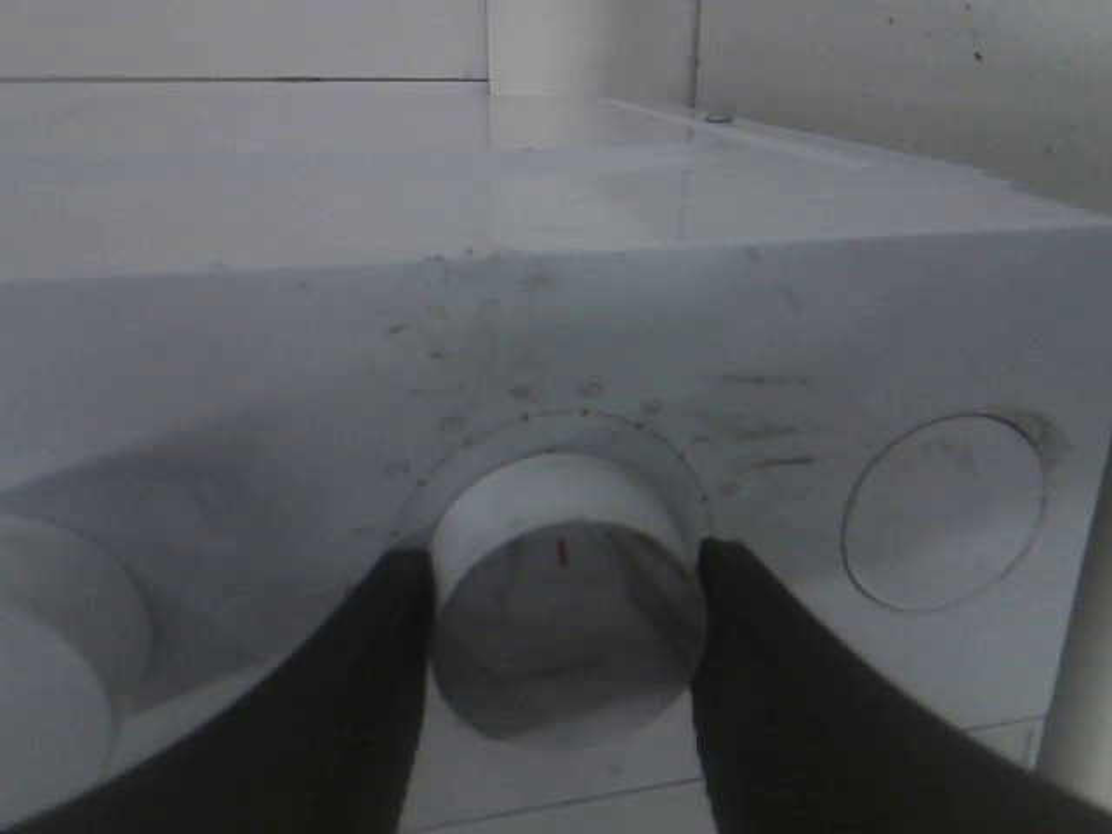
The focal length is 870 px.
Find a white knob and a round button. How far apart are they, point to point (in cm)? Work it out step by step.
White knob: pixel (565, 593), depth ~ 10.7 cm
Round button: pixel (947, 511), depth ~ 13.8 cm
Gap in the image plane ~ 6.1 cm
Depth gap = 13.8 - 10.7 = 3.1 cm
Total distance = sqrt(gap in the image plane**2 + depth gap**2) = sqrt(6.1**2 + 3.1**2) = 6.8 cm
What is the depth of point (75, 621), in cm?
10.0
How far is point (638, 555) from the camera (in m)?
0.107
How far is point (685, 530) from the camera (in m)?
0.128
